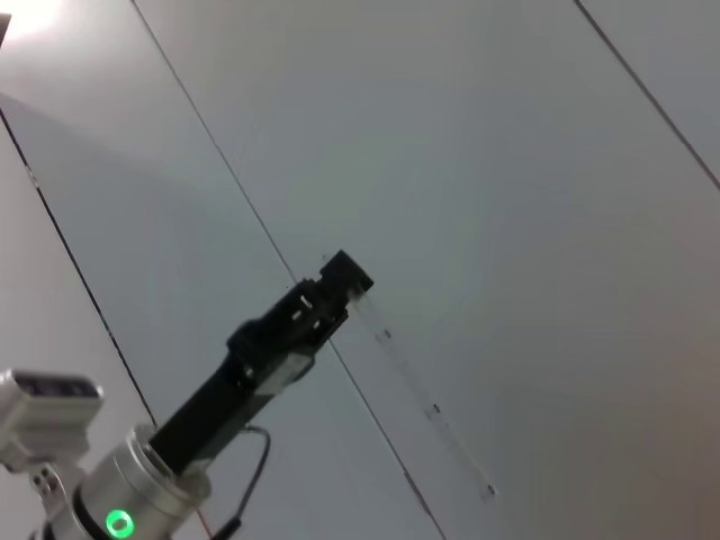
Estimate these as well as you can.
Let me know the depth of the point at 215,62.
A) 77 centimetres
B) 112 centimetres
=> A
How much distance separates the camera from the point at 542,412?
A) 14 centimetres
B) 7 centimetres
C) 29 centimetres
D) 60 centimetres
=> D
For this image, determine the depth of the point at 320,257.
A) 41 centimetres
B) 73 centimetres
=> B
In the actual world, the point at 215,62 is how far from the point at 542,412?
A) 87 centimetres
B) 51 centimetres
=> B
The point at 271,224 — depth?
A) 18 centimetres
B) 37 centimetres
C) 77 centimetres
=> C
Determine whether the point at 496,163 is positioned at a distance of less than 100 centimetres from the camera.
A) No
B) Yes
=> B
how far between the point at 442,314 and the point at 136,30
A) 53 centimetres
B) 137 centimetres
C) 86 centimetres
D) 219 centimetres
=> A
Could you check which is nearer to the camera, the point at 442,314 or the point at 136,30?
A) the point at 442,314
B) the point at 136,30
=> A
